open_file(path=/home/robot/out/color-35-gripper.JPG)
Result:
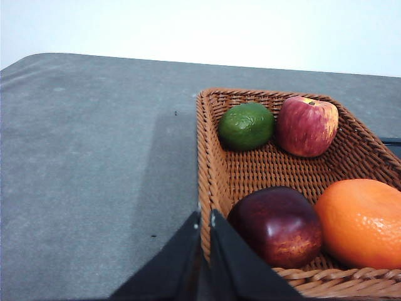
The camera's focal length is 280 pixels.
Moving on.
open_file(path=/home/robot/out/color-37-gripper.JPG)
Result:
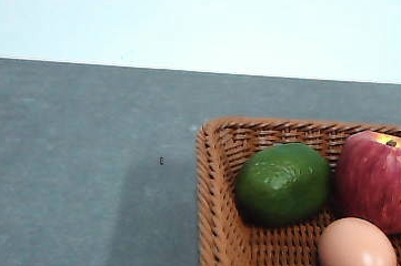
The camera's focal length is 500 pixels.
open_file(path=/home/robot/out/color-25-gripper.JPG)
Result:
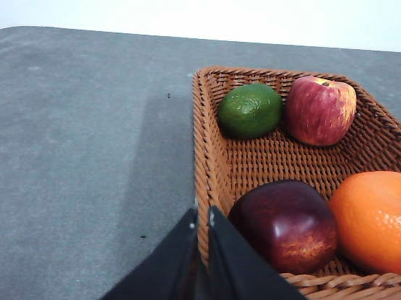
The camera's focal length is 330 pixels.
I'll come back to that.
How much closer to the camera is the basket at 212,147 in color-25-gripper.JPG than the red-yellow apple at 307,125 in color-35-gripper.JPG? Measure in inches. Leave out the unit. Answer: 2.8
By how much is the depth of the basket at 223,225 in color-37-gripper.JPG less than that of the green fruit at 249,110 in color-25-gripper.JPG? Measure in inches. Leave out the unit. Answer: 1.9
